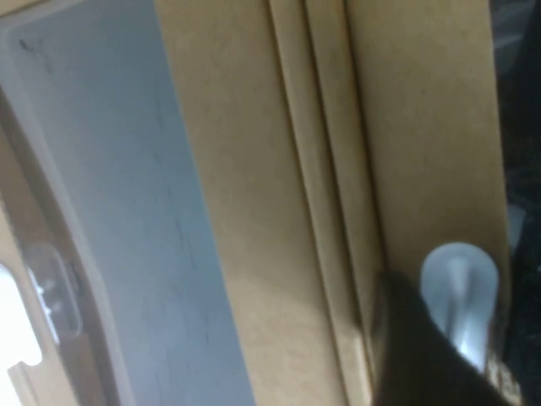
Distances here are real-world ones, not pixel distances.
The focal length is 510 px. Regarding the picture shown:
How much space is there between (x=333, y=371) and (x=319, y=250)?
0.033 m

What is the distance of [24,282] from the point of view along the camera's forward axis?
17.1cm

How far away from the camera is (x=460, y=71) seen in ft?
0.325

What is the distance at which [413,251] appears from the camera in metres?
0.113

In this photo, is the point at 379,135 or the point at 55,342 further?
the point at 55,342

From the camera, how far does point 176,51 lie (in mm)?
113

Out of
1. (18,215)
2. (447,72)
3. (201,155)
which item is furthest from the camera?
(18,215)

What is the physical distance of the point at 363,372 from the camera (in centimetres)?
12.7

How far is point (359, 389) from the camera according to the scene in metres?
0.129

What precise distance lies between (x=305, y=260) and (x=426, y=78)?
4.9 cm

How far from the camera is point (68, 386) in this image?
18.2cm

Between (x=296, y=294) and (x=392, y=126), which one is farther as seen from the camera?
(x=296, y=294)

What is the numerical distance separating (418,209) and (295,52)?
0.139 ft

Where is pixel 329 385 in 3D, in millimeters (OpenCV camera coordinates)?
(17, 45, 132)

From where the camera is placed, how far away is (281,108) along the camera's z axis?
0.366 feet

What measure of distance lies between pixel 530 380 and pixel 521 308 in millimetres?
15

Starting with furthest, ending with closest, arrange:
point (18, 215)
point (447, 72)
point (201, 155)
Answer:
point (18, 215)
point (201, 155)
point (447, 72)

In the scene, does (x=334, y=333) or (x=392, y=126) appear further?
(x=334, y=333)

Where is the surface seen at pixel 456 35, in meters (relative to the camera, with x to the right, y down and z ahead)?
(0.036, -0.033, 0.097)

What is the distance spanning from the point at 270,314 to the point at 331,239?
0.027 meters

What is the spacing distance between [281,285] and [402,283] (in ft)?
0.107

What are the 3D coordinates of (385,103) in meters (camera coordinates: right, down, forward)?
(0.025, -0.022, 0.105)

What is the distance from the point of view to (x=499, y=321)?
0.111 metres
